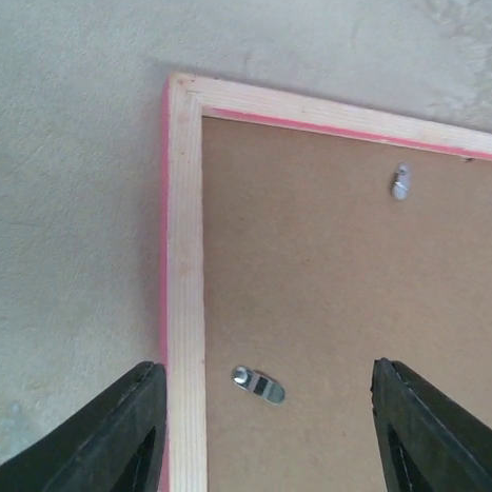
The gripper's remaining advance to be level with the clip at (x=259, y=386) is 0.06 m.
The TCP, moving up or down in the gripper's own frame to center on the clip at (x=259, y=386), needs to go 0.06 m down.
